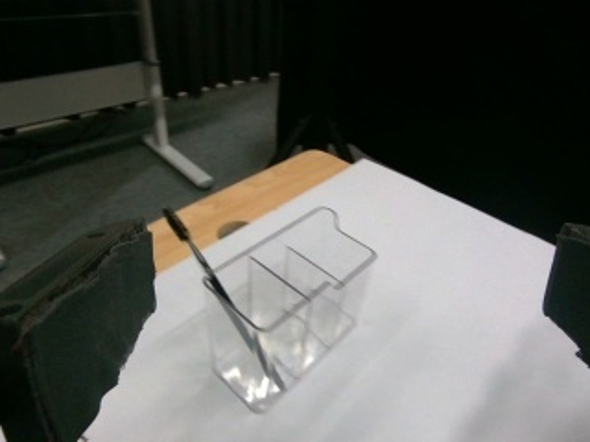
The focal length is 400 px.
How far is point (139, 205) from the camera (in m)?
1.477
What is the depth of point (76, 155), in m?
1.700
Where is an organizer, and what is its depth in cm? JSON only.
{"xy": [266, 345], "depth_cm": 24.2}
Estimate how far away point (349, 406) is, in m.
0.308
